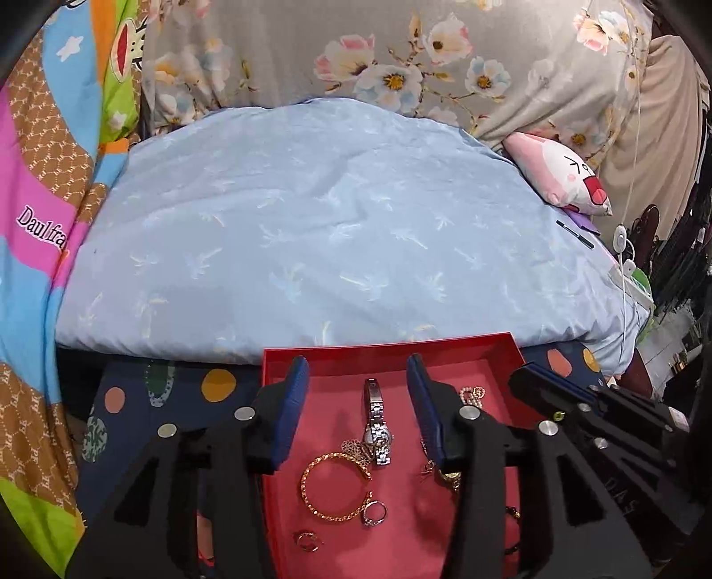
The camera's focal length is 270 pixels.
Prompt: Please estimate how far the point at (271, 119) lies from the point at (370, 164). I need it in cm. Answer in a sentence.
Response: They're about 37.5 centimetres apart.

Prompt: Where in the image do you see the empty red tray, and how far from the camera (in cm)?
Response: I don't see the empty red tray anywhere in the frame.

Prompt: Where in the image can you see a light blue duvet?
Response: (338, 241)

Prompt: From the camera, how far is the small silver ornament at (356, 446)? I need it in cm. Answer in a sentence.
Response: Its depth is about 20.3 centimetres.

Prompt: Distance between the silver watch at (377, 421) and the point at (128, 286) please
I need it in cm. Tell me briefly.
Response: Roughly 29.4 centimetres.

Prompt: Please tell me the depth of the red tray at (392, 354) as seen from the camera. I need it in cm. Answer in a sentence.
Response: That's 23.5 centimetres.

